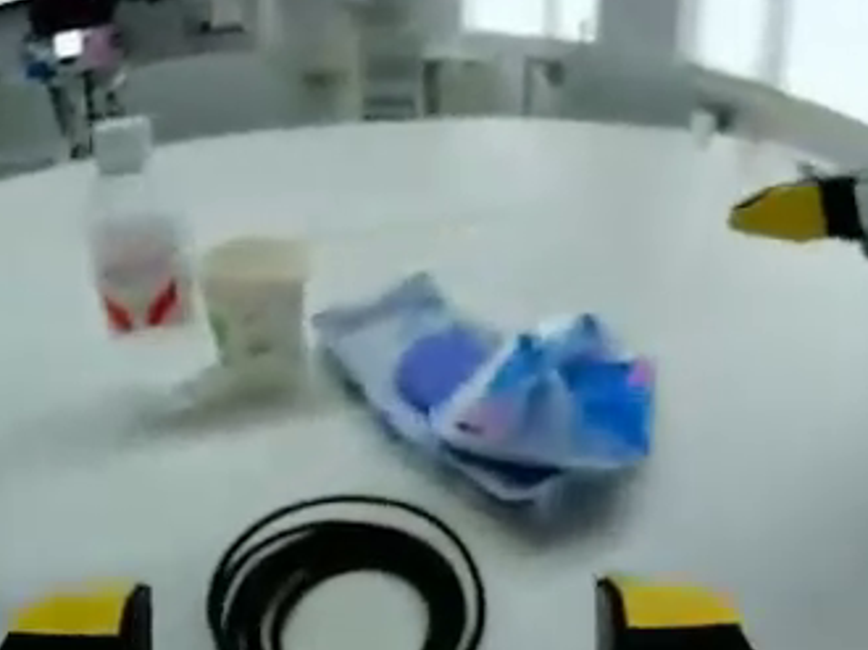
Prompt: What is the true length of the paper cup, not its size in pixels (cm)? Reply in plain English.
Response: It's 8.5 centimetres long.

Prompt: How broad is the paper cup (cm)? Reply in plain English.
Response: Around 5.7 centimetres across.

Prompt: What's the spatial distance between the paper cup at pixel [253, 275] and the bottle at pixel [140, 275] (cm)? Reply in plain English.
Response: roughly 6.9 centimetres

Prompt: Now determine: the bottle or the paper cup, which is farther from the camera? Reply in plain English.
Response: The paper cup is the more distant one.

